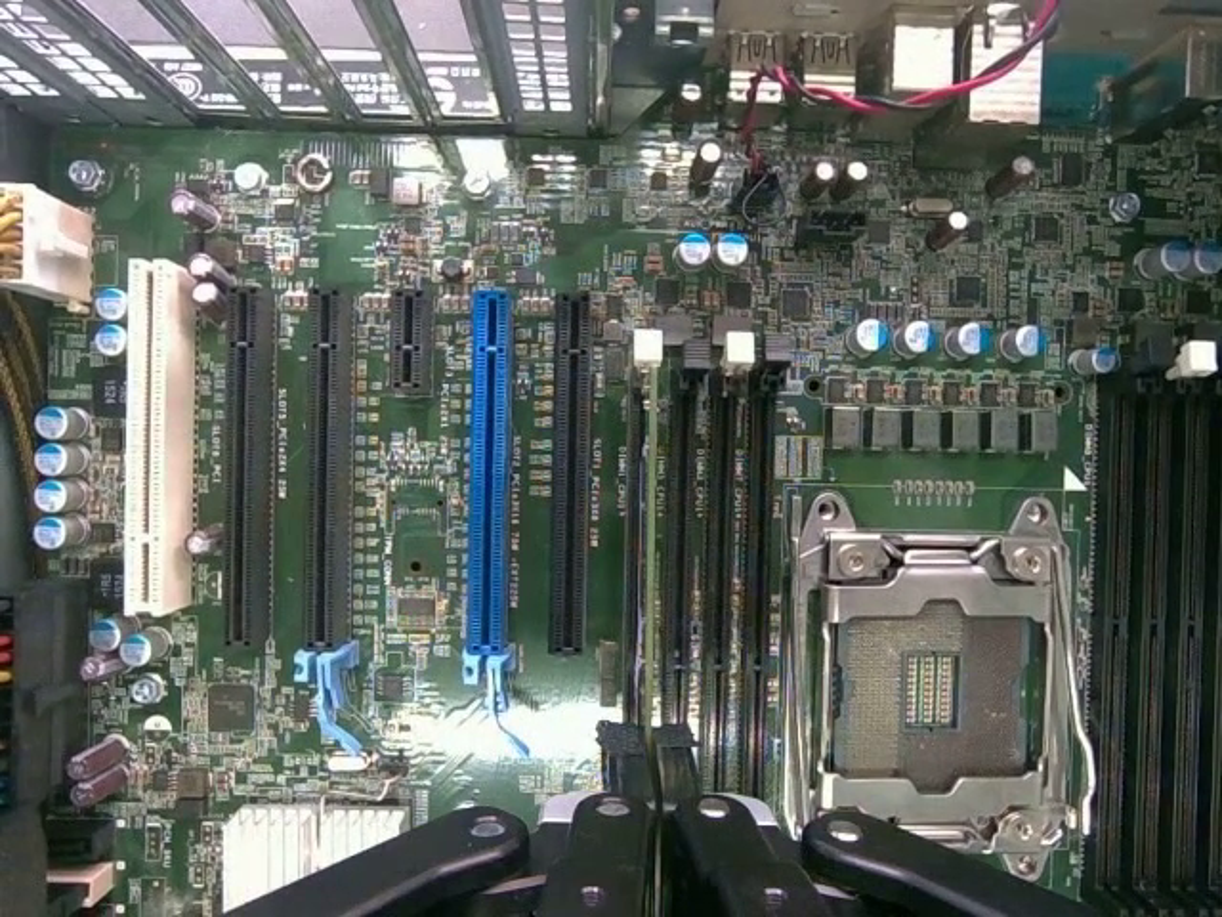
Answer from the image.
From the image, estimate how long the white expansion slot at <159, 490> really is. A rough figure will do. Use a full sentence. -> The real-world length of the white expansion slot at <159, 490> comes to approximately 9 cm.
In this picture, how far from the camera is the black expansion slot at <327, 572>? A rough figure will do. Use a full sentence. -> From the viewpoint of this photo, the black expansion slot at <327, 572> is 19 cm away.
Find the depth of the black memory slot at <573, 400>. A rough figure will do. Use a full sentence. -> The camera is separated from the black memory slot at <573, 400> by 20 cm.
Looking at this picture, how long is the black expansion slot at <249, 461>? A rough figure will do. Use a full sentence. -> The span of the black expansion slot at <249, 461> along its longest direction is 9 cm.
